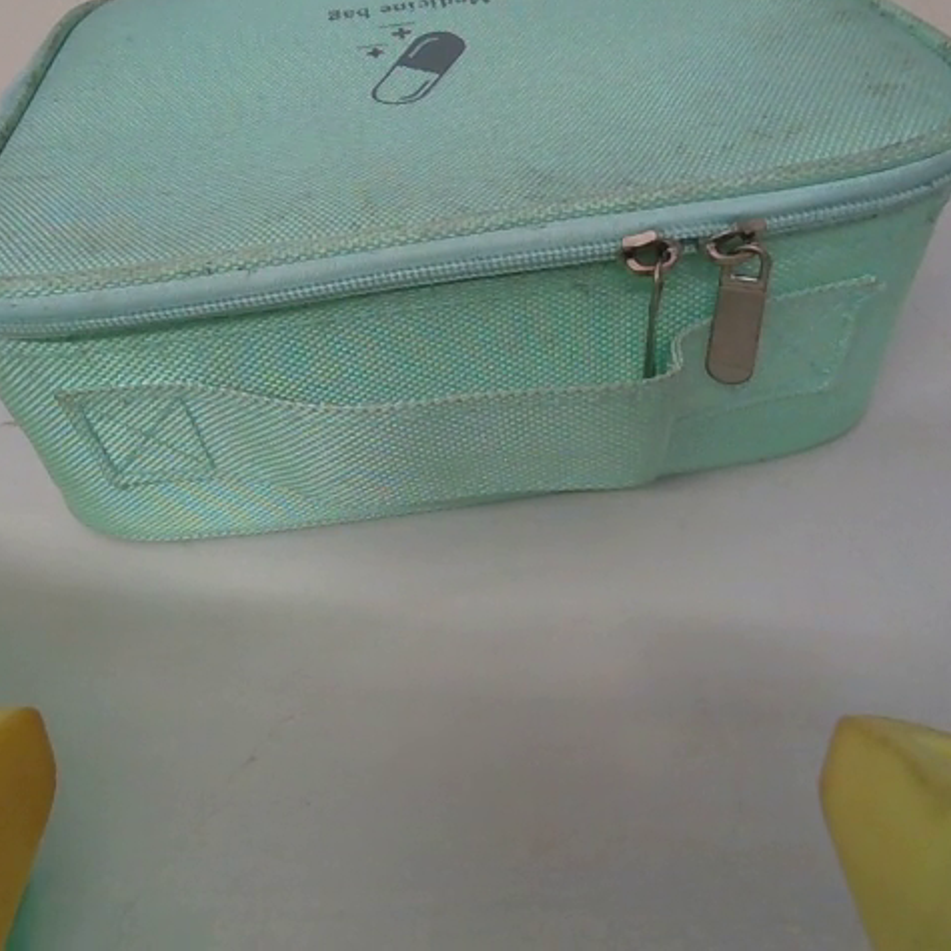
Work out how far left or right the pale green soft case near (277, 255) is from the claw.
My estimate is 0.033 m to the left.
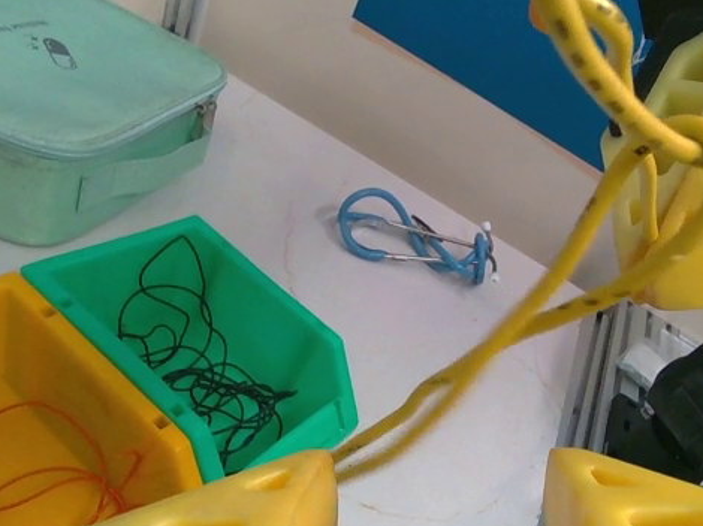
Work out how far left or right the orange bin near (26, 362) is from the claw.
My estimate is 0.226 m to the left.
